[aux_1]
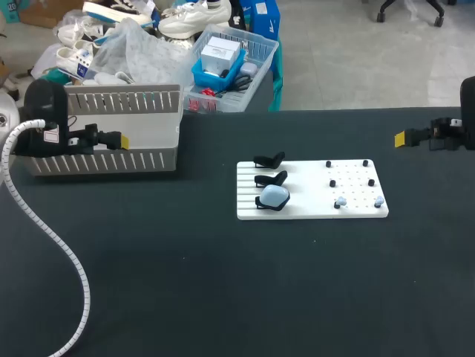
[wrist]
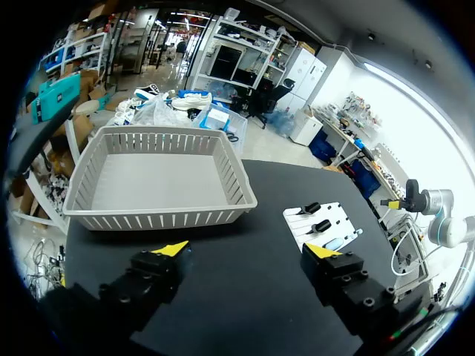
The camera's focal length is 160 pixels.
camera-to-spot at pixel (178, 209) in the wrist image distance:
20 centimetres
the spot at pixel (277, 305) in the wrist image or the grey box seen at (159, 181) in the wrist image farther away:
the grey box seen at (159, 181) in the wrist image
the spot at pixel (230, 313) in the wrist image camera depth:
19 centimetres
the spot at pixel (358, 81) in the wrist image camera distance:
238 centimetres
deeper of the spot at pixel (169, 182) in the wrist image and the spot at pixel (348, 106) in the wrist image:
the spot at pixel (348, 106) in the wrist image
